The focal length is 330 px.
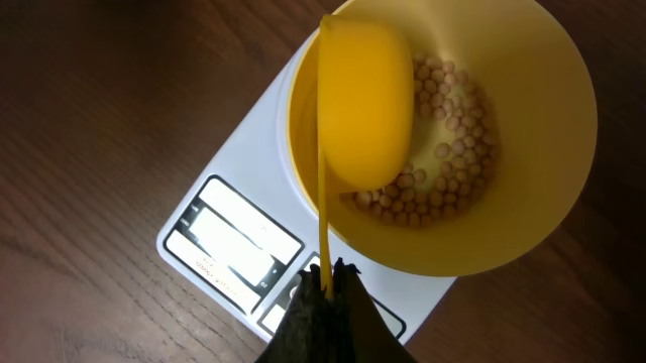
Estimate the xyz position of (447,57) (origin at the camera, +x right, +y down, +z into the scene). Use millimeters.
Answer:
(63, -60, 160)

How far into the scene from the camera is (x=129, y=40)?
0.696ft

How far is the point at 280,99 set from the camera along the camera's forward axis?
18.0 centimetres

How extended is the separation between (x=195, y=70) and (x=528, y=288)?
0.253 m

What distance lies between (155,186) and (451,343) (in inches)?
8.32

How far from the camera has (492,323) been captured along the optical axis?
0.203m

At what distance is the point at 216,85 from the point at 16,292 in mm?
184

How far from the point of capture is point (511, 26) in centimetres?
13.6

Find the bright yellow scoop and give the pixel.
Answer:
(364, 106)

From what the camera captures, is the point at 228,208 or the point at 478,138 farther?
the point at 228,208

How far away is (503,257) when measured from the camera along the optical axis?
0.405ft

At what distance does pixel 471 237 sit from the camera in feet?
0.462

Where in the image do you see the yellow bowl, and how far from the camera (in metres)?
(546, 151), 0.137 metres

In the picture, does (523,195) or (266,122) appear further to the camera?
(266,122)

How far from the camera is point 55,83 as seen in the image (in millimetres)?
212

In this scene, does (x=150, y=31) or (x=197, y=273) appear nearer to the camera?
(x=197, y=273)

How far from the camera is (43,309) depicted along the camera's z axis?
207 mm

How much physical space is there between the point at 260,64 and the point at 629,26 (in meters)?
0.238

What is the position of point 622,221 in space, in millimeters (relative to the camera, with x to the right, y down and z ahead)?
(191, 26, 205)
